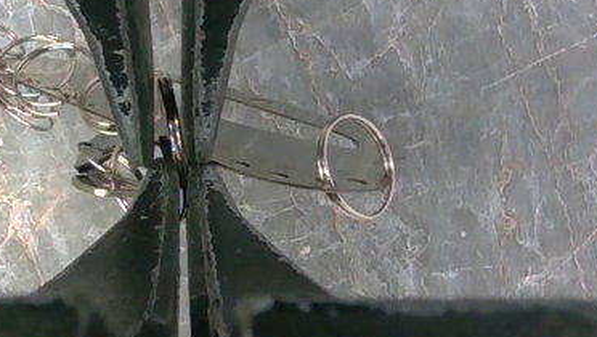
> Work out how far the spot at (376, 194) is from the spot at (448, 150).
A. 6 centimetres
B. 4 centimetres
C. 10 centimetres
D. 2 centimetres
B.
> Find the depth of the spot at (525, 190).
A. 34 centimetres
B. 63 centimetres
A.
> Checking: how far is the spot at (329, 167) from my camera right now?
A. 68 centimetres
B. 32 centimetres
B.
